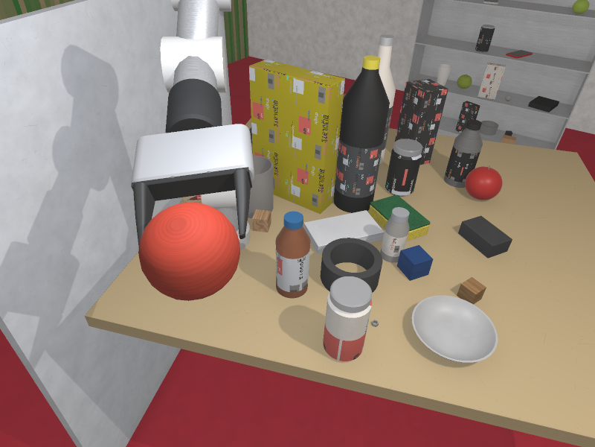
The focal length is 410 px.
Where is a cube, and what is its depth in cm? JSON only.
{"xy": [471, 290], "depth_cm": 68.3}
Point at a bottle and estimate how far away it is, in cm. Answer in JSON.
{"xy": [361, 139], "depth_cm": 79.0}
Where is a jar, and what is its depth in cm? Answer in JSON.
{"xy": [346, 318], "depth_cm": 54.1}
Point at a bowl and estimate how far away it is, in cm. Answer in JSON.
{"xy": [454, 328], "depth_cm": 65.2}
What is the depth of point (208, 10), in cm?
50.0
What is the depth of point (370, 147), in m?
0.80
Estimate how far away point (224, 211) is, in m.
0.74
